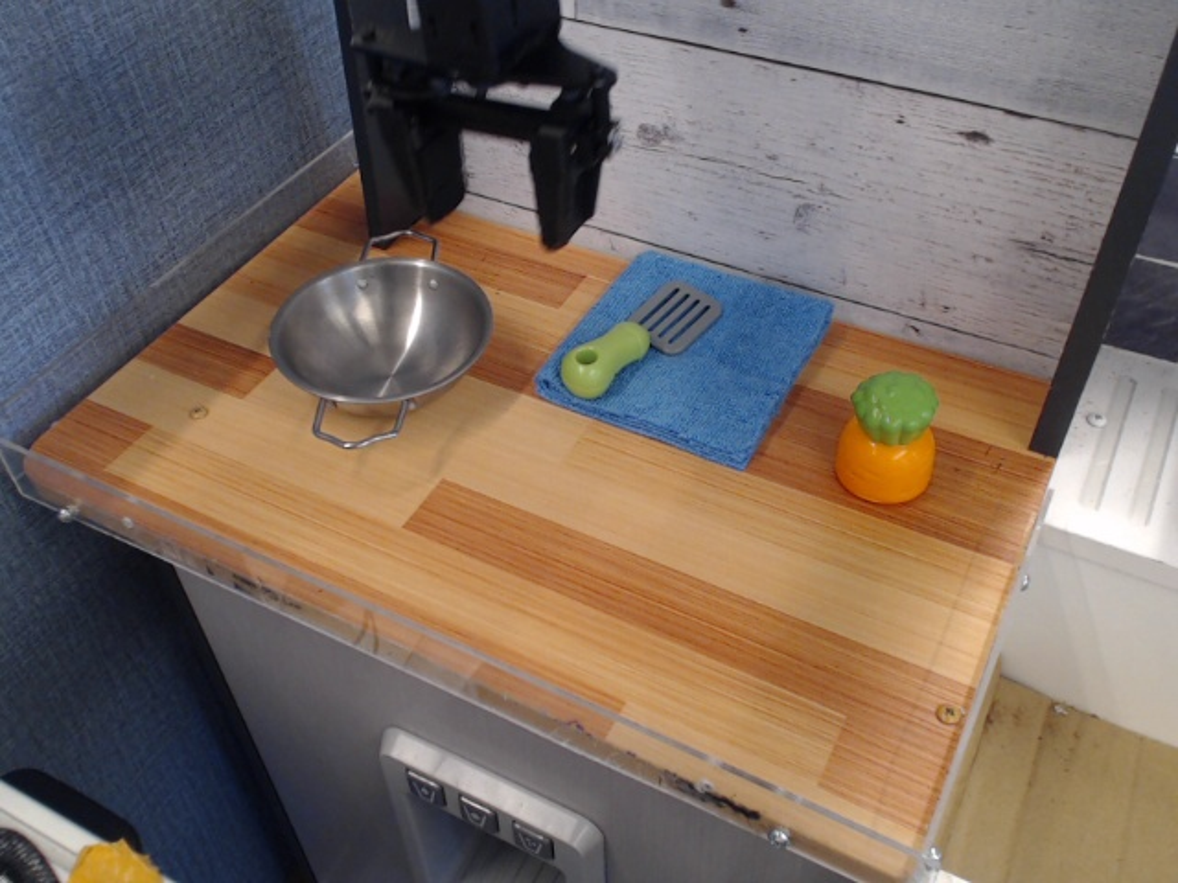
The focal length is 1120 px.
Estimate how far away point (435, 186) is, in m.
0.425
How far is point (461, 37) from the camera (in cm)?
36.5
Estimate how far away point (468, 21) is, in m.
0.359
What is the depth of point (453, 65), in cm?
37.4
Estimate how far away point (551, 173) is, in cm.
38.0
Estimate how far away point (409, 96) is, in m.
0.403
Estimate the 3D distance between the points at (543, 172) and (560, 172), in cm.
0.7
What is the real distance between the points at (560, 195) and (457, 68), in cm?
5.4
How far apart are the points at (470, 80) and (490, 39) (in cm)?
1.6
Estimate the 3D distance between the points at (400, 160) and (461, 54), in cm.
5.6
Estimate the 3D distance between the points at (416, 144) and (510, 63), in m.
0.053
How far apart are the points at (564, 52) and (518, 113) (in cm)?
2.6
